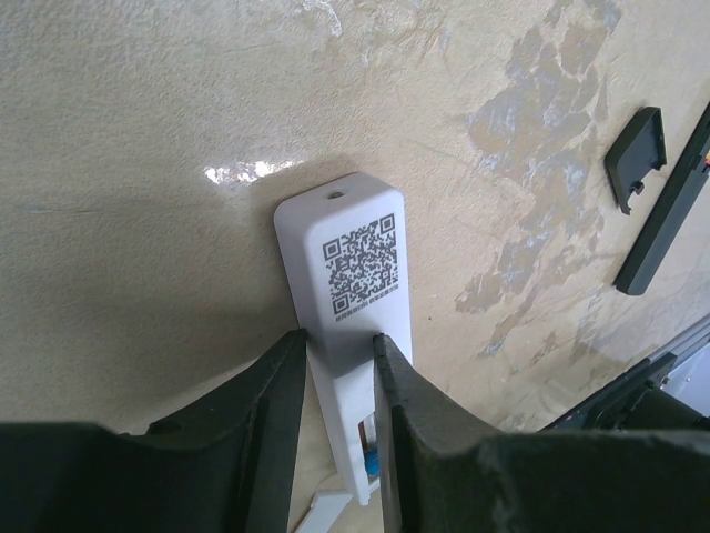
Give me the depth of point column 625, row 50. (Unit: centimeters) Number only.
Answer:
19.3
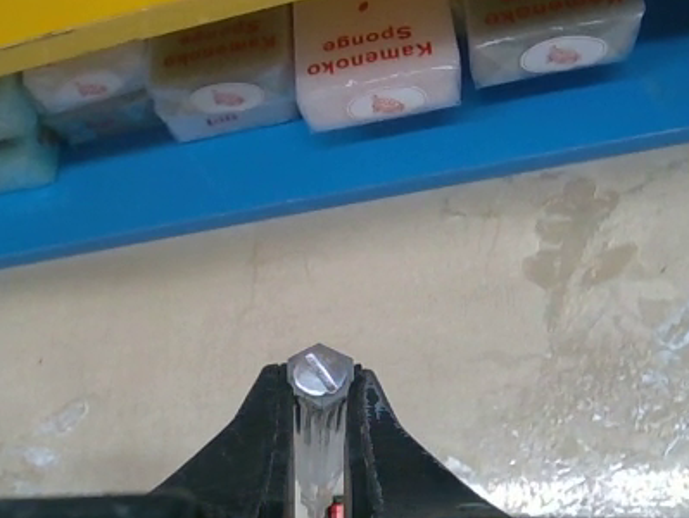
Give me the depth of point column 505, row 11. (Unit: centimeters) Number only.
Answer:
28.8
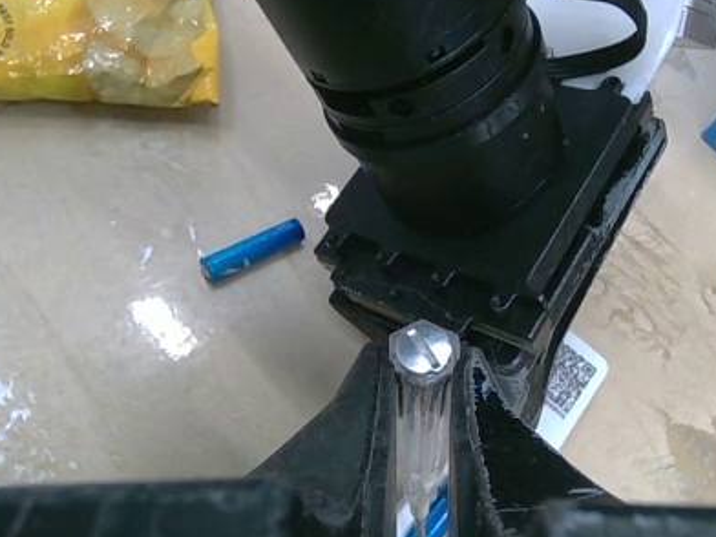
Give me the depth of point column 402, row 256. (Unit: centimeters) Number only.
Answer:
20.5
